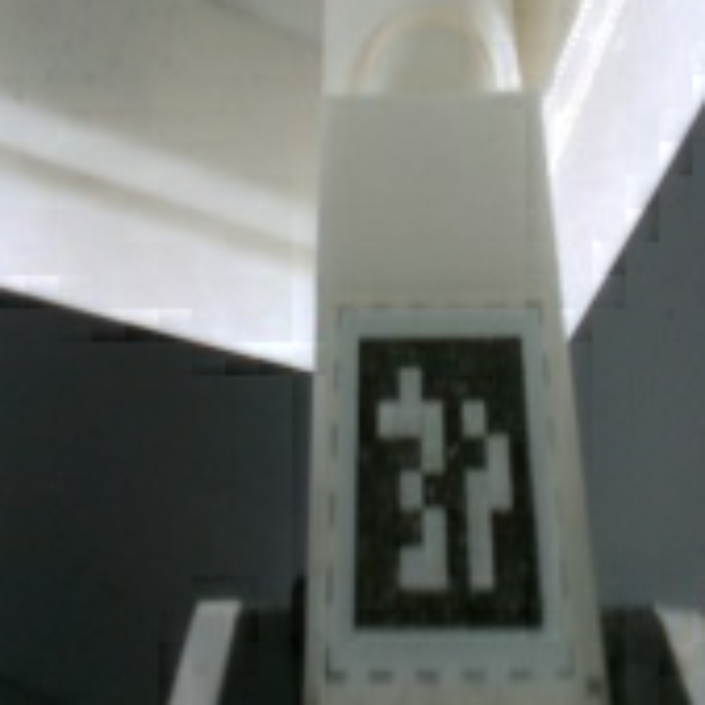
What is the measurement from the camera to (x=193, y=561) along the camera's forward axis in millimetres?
263

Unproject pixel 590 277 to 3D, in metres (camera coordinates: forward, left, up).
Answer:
(0.132, -0.049, 0.009)

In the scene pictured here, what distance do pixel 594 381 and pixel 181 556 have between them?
0.158 m

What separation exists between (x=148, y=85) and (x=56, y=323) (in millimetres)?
86

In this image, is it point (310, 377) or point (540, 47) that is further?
point (310, 377)

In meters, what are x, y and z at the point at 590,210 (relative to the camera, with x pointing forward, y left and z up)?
(0.122, -0.045, 0.015)

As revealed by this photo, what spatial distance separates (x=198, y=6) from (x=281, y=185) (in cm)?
2.8

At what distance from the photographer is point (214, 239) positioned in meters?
0.127

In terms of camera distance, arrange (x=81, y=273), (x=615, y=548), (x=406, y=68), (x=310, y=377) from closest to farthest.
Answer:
(x=406, y=68) < (x=81, y=273) < (x=310, y=377) < (x=615, y=548)

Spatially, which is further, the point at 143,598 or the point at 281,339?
the point at 143,598

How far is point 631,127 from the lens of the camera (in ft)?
0.364

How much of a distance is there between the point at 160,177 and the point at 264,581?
16.9 centimetres

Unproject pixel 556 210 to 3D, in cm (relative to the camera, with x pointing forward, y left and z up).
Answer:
(12.2, -3.9, 1.5)

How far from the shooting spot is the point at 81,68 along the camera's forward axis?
0.387 ft

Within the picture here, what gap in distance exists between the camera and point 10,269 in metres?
0.130

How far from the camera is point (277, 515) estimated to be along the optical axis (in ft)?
0.804

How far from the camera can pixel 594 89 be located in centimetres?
10.7

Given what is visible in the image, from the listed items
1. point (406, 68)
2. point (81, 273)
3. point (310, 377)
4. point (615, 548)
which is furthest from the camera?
point (615, 548)

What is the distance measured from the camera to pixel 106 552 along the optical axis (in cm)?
26.0

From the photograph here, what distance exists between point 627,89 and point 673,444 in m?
0.135

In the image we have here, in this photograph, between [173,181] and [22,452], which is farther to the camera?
[22,452]

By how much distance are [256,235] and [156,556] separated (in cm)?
15.8

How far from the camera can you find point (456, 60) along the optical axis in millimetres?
100
